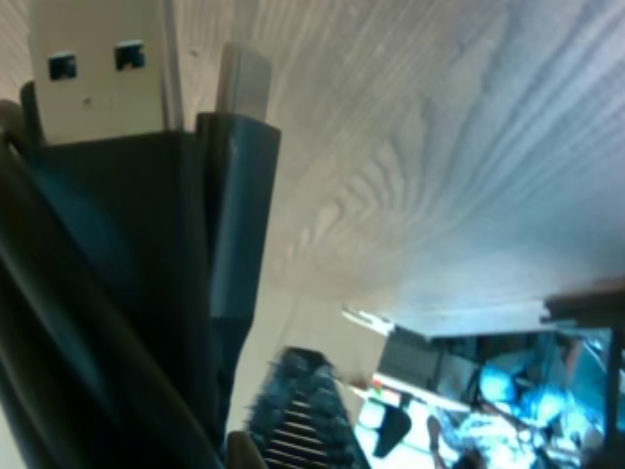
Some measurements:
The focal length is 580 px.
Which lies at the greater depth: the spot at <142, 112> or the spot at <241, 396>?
the spot at <241, 396>
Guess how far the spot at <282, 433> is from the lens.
0.214m
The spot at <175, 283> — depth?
0.086m
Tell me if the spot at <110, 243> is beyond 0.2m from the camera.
nope
